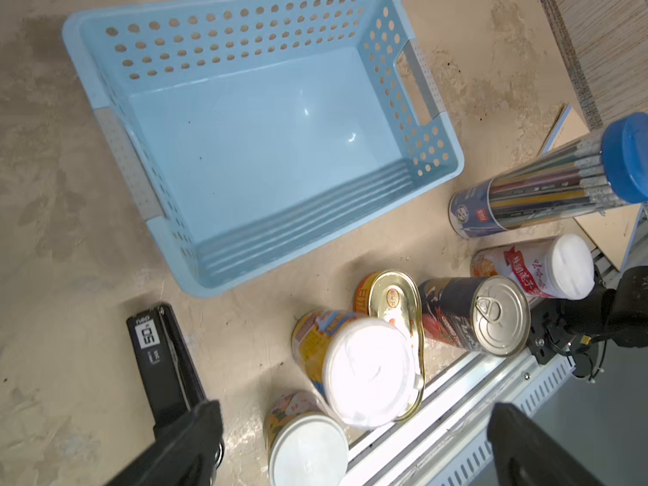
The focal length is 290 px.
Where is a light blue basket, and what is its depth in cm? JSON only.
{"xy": [245, 54], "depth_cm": 29.9}
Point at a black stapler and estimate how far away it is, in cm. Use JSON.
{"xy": [163, 359], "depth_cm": 23.4}
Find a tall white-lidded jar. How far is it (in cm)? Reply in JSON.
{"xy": [366, 368], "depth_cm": 19.2}
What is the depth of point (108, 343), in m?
0.253
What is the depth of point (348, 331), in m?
0.193
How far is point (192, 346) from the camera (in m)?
0.276
